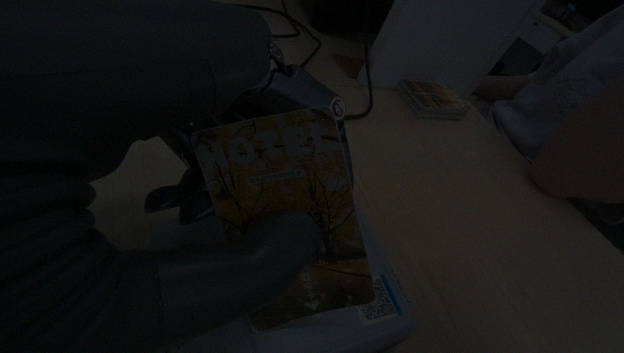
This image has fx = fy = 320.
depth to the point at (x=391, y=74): 36.1 cm
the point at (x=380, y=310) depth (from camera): 15.3 cm
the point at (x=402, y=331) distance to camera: 15.1 cm
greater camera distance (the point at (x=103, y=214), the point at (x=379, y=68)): The point at (x=379, y=68)
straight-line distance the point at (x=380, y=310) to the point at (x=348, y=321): 1.8 cm
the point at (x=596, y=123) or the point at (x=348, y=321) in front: The point at (x=348, y=321)
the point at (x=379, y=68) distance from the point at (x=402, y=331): 27.9 cm
